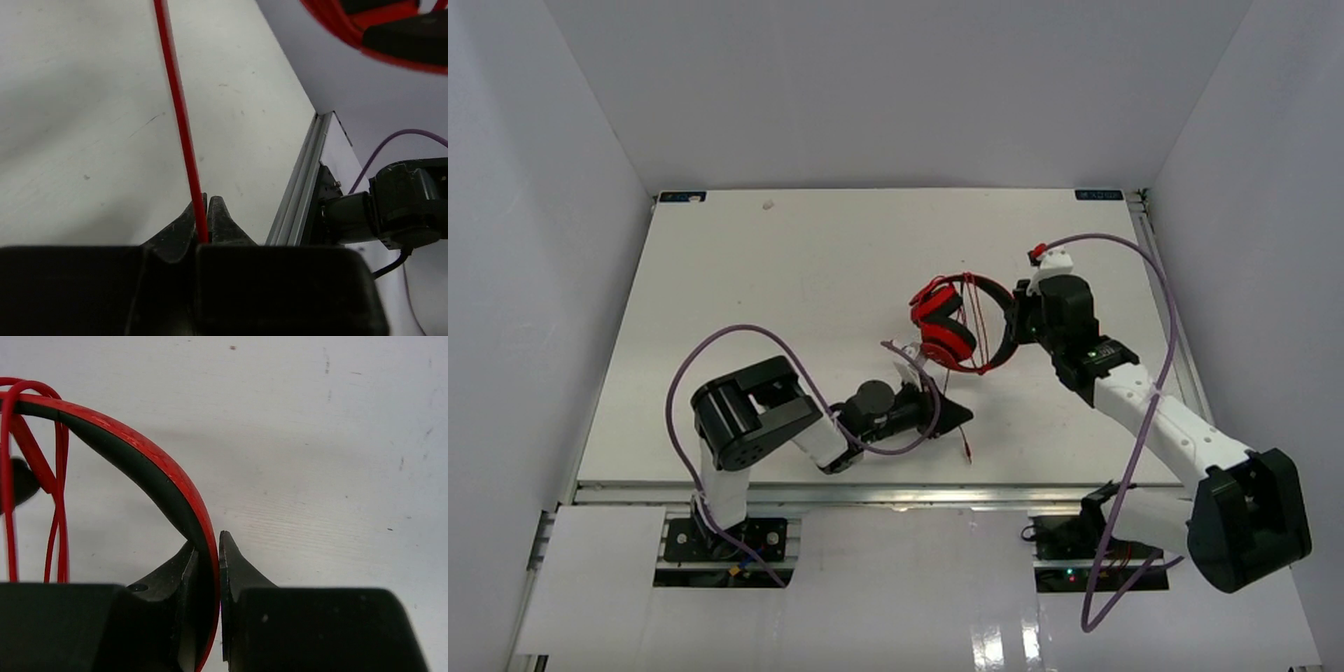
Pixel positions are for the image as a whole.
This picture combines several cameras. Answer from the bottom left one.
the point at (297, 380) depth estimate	30.6cm
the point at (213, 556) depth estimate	11.7cm
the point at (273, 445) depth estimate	29.8cm
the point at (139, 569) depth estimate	29.5cm
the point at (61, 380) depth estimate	34.8cm
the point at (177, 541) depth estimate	29.4cm
